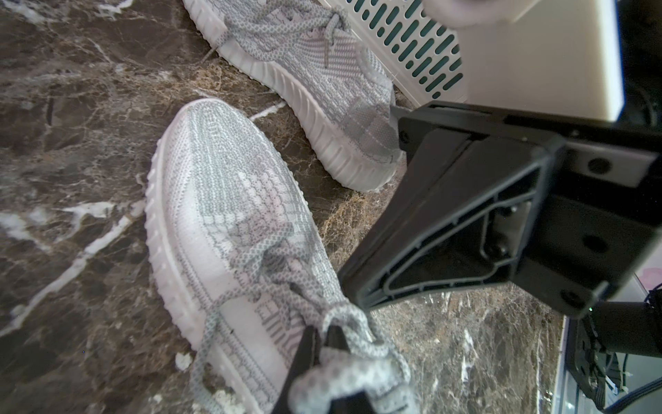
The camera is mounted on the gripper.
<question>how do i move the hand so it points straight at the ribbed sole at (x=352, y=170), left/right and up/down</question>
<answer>right 0.9 inches, up 1.1 inches</answer>
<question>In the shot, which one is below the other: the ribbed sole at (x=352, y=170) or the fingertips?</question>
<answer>the fingertips</answer>
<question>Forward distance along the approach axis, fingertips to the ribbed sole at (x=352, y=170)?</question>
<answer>4.6 inches</answer>
